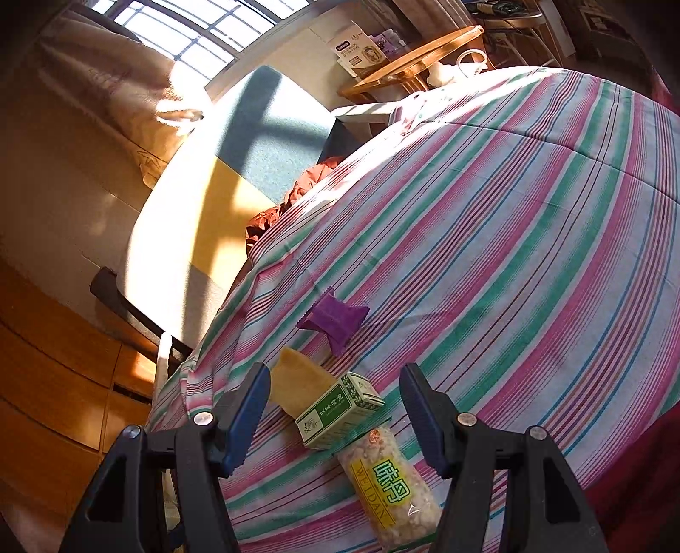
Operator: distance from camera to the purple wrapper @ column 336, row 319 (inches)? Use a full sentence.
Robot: The purple wrapper @ column 336, row 319 lies at roughly 9.9 in from the camera.
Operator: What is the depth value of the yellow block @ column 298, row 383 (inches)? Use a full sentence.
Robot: The range from the camera to the yellow block @ column 298, row 383 is 9.4 in.
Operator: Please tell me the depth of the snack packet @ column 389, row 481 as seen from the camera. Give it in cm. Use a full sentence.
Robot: The snack packet @ column 389, row 481 has a depth from the camera of 14.1 cm.
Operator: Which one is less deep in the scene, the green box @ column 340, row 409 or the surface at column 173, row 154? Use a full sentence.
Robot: Of the green box @ column 340, row 409 and the surface at column 173, row 154, the one in front from the camera's view is the green box @ column 340, row 409.
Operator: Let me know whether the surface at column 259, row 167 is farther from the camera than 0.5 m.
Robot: yes
